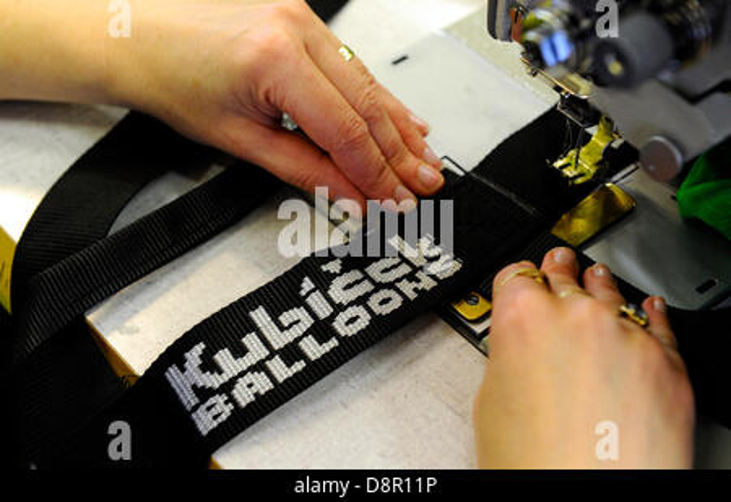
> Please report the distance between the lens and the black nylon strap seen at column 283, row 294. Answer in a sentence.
Its depth is about 0.52 m.
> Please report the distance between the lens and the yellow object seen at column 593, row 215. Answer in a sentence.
Its depth is about 0.54 m.
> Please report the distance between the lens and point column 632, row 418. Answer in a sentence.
Its depth is about 0.45 m.
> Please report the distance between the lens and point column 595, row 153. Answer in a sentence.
Its depth is about 0.53 m.
